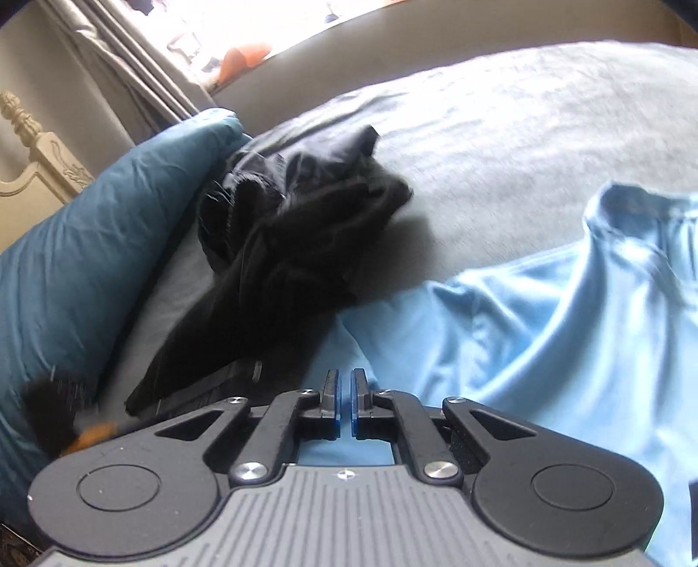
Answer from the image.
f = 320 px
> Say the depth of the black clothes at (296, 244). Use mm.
about 228 mm
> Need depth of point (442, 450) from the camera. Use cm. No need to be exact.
about 7 cm
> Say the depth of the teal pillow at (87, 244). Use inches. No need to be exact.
about 14 in
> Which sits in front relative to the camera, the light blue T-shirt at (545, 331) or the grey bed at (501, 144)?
the light blue T-shirt
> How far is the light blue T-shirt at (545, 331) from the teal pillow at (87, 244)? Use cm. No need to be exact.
about 54 cm
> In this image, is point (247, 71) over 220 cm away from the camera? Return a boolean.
false
